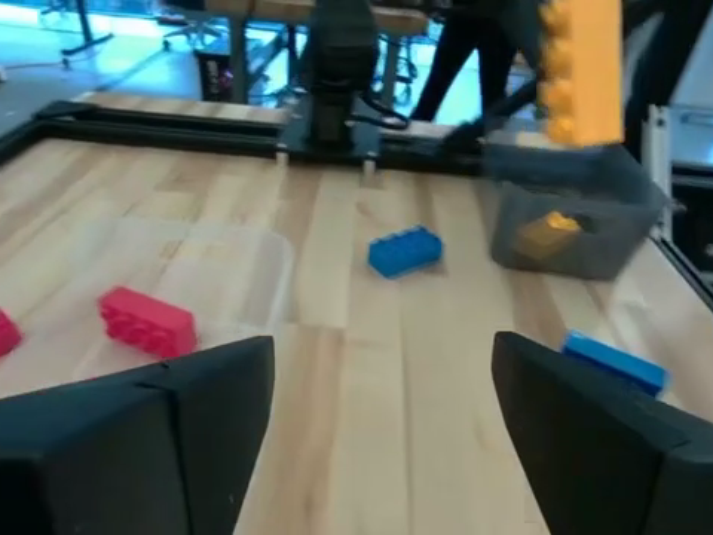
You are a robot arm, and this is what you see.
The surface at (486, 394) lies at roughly 0.328 m from the camera.
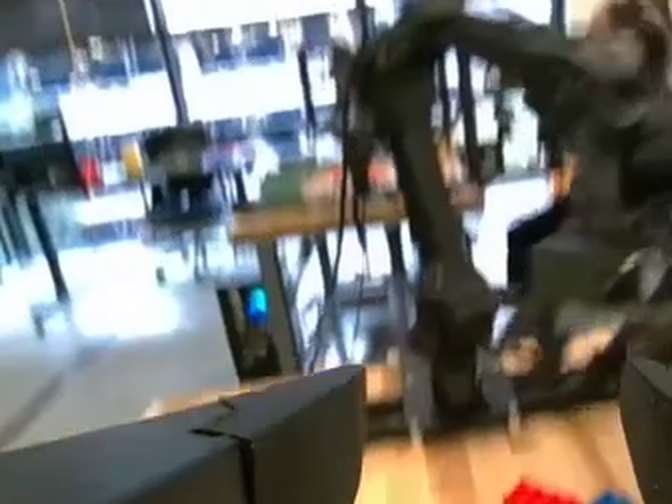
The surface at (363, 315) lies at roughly 3.080 m from the camera.
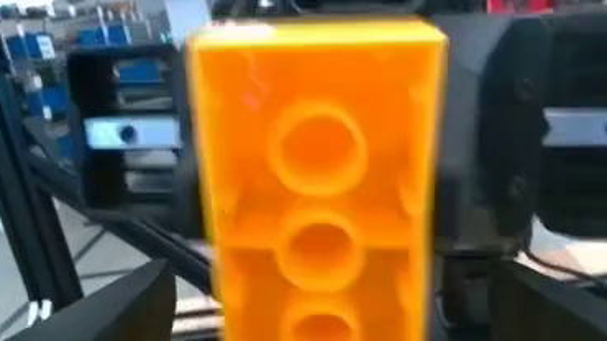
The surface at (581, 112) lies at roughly 0.151 m from the camera.
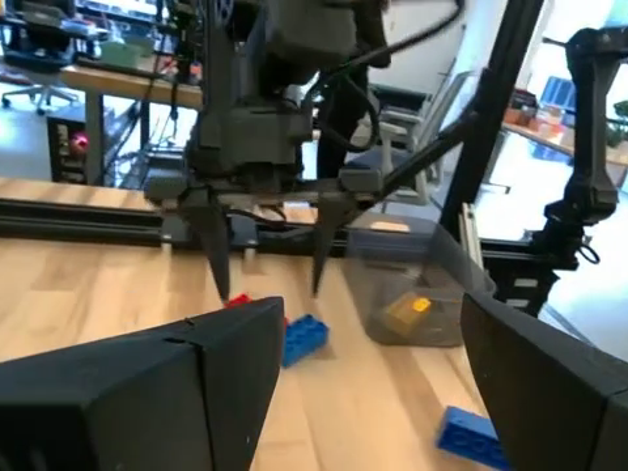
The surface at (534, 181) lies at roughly 4.362 m from the camera.
